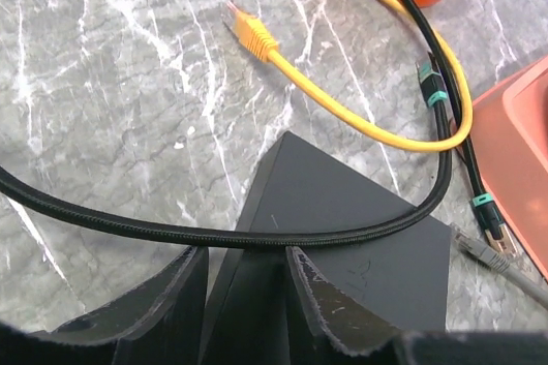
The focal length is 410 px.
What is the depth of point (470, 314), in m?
0.223
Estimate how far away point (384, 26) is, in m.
0.297
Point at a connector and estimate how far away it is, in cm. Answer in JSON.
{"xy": [250, 31], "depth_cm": 21.3}
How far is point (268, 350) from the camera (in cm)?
14.0
